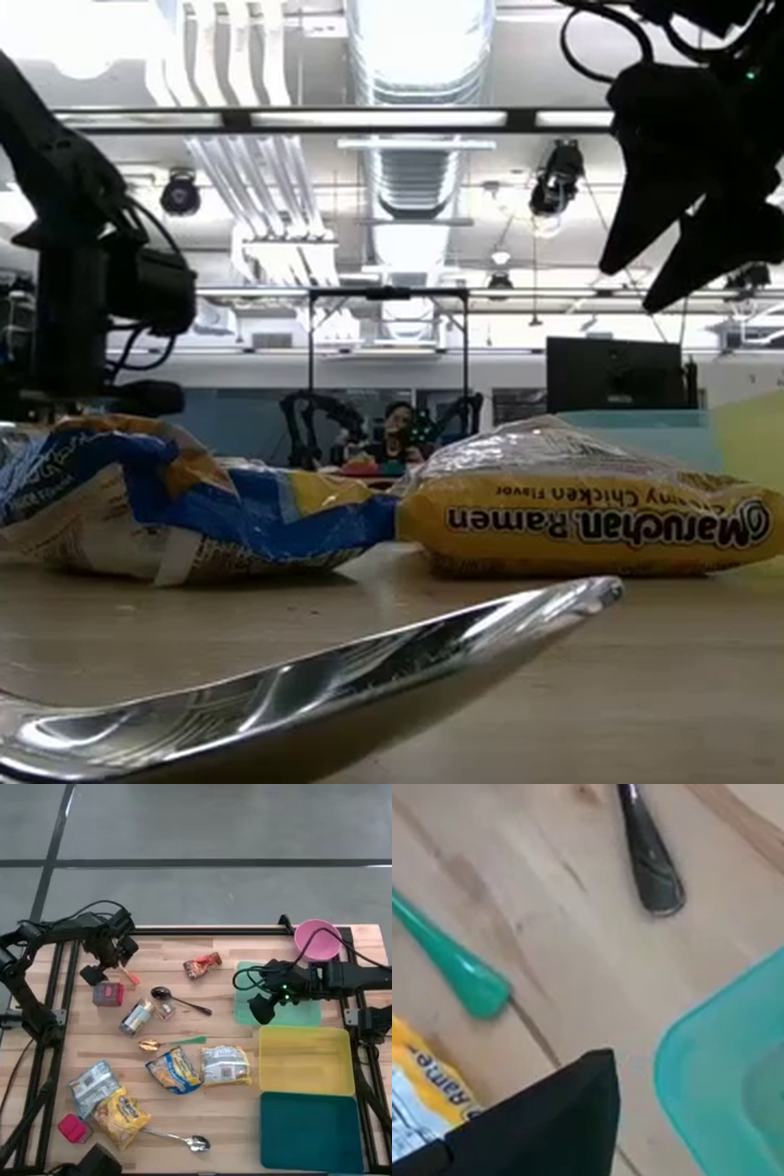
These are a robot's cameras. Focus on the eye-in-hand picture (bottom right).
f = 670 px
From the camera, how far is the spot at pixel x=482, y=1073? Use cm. 30.2 cm or so.
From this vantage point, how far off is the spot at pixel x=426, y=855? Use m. I'd say 0.344 m.
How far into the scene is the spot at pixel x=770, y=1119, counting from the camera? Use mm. Approximately 246 mm.
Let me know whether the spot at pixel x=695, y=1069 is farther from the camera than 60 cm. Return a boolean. False
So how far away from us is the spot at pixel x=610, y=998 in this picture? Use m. The spot at pixel x=610, y=998 sits about 0.286 m away.
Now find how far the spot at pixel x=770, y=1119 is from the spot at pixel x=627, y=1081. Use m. ~0.059 m
